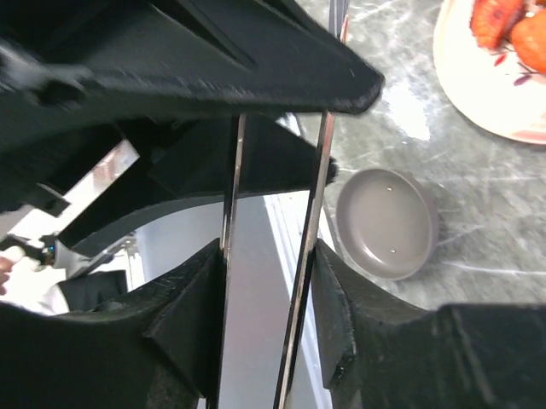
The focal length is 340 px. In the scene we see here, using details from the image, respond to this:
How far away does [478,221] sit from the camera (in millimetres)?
296

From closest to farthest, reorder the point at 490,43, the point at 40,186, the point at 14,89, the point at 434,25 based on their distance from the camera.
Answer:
the point at 14,89 → the point at 40,186 → the point at 490,43 → the point at 434,25

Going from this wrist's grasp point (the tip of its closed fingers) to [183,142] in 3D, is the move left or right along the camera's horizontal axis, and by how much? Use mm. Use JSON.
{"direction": "left", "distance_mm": 38}

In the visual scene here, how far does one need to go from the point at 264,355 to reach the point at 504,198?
0.354 metres

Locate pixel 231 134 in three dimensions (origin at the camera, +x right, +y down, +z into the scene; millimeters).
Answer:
(-21, -31, 150)

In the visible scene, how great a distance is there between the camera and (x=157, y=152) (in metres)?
0.150

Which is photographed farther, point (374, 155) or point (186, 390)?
point (374, 155)

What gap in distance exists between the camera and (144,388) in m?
0.065

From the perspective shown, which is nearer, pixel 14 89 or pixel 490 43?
pixel 14 89

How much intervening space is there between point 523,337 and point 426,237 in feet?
0.995

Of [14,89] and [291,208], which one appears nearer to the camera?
[14,89]

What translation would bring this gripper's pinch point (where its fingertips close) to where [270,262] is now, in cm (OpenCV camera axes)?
(-0.8, 6.4, 31.9)

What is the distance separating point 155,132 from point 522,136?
0.277m

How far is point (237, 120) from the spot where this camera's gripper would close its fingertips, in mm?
57

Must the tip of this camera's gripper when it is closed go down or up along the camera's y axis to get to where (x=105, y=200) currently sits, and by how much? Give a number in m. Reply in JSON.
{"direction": "up", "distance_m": 0.019}

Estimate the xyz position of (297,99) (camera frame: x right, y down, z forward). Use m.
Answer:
(0.005, -0.026, 0.085)

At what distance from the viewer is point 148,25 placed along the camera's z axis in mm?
82

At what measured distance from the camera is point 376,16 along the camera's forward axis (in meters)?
0.377

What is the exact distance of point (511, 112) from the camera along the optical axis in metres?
0.277

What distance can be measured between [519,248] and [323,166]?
24.0 cm

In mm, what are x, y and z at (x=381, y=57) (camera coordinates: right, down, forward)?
(114, -162, 371)

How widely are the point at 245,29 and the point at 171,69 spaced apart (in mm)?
23

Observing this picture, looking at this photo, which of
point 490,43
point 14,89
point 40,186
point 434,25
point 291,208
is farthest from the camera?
point 291,208

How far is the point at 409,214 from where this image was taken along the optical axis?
325mm

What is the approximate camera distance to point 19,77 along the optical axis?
0.223 ft

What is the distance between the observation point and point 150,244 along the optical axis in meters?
0.720

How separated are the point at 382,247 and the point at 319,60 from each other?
0.966 ft
